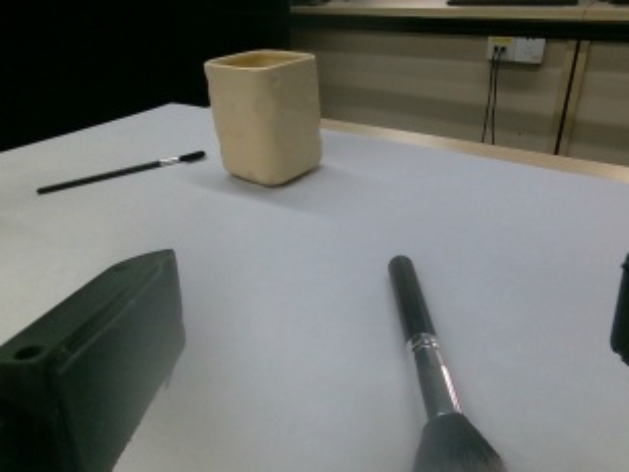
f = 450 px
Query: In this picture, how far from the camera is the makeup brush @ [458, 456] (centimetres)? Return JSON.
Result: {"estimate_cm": 16}
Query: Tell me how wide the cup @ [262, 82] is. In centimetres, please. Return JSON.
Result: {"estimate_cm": 10}
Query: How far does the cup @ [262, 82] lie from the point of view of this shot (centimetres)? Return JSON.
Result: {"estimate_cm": 36}
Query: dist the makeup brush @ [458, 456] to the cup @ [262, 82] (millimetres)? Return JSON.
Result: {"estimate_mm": 311}
